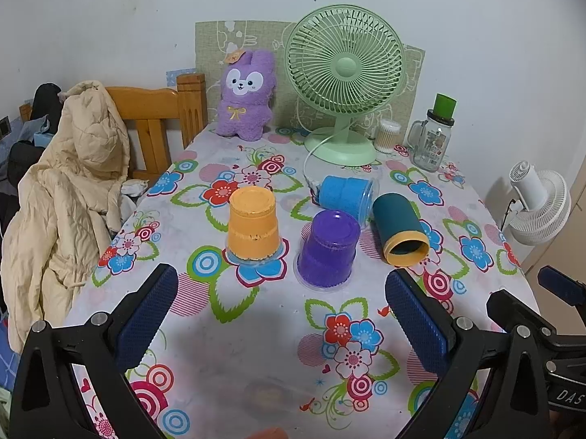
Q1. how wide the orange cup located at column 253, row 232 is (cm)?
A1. 5.7 centimeters

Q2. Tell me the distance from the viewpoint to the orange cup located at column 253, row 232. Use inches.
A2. 11.1 inches

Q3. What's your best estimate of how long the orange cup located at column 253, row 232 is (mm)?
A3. 90 millimeters

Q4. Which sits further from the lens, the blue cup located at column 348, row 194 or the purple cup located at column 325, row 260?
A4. the blue cup

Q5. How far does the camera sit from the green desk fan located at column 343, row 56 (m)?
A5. 0.357 meters

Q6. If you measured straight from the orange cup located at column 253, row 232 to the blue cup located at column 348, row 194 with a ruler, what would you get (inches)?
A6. 6.0 inches

